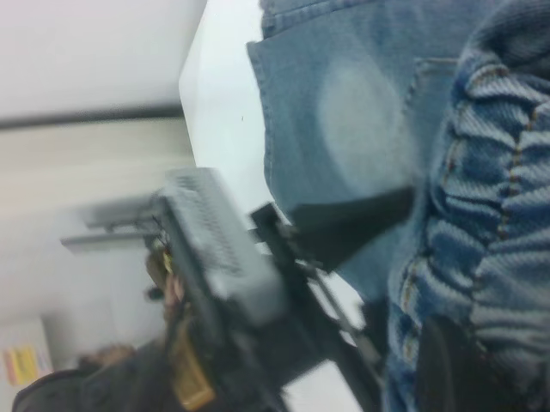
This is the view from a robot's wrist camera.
the surface at 62,231 minus the surface at 103,160 depth	1.59m
the surface at 135,247 vs the surface at 48,157 nearer	the surface at 48,157
sensor-to-surface at 94,224 distance	2.57m
the surface at 119,283 camera range	3.02m
measured depth of the surface at 33,332	2.89m
